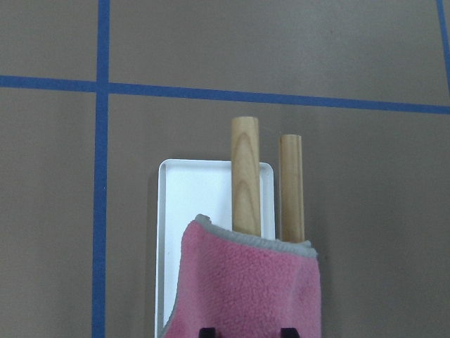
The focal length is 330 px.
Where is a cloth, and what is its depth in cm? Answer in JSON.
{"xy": [247, 286], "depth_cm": 14.8}
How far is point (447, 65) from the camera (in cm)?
40.0
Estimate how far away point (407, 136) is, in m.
0.367
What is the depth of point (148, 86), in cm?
29.9
